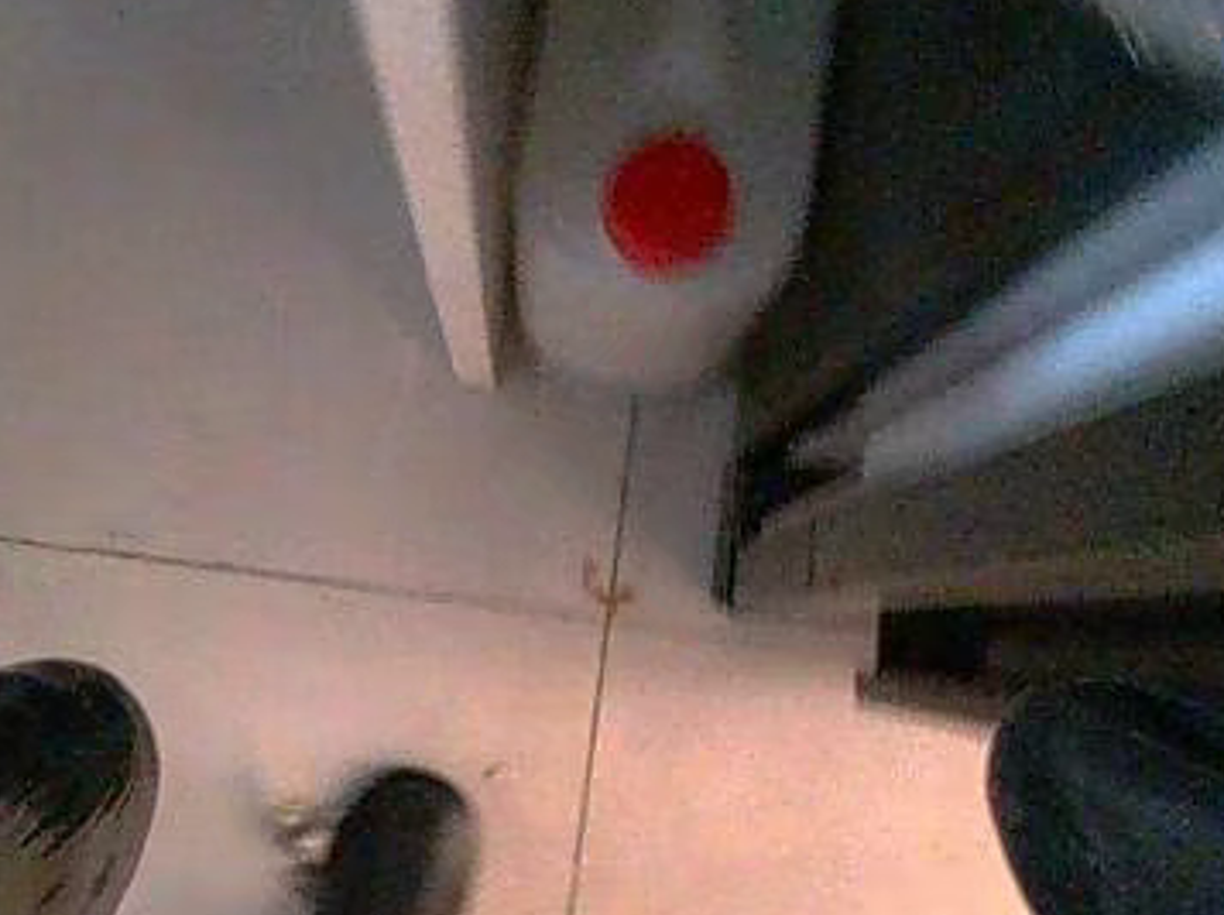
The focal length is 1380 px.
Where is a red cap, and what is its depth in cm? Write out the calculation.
Pixel: (666, 193)
Opposite edges: (608, 234), (728, 174)
Apparent size = √((728 − 608)² + (234 − 174)²) = 134 px
Physical size ≈ 4.5 cm
Depth = focal length × physical size / apparent size = 1380 × 4.5 / 134 = 46.3 cm
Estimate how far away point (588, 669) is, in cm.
65.5
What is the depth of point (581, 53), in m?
0.47
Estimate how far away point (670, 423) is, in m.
0.65
